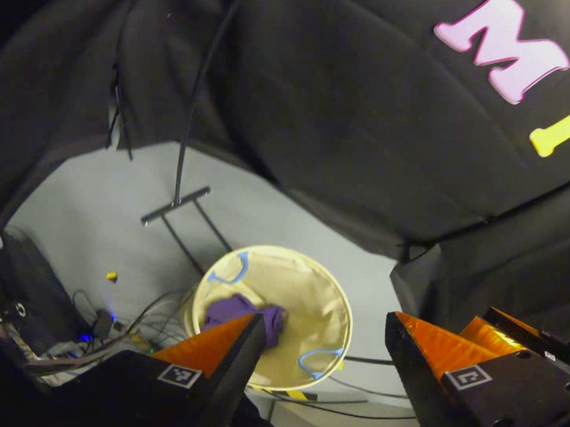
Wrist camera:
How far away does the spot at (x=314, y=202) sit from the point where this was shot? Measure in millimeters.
The camera is separated from the spot at (x=314, y=202) by 1155 mm.

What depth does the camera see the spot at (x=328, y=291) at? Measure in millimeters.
From the viewpoint of this photo, the spot at (x=328, y=291) is 561 mm away.

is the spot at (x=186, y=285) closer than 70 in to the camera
yes

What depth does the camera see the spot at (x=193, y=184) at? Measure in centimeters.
From where the picture was taken, the spot at (x=193, y=184) is about 103.3 cm away.

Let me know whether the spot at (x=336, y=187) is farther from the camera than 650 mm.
yes

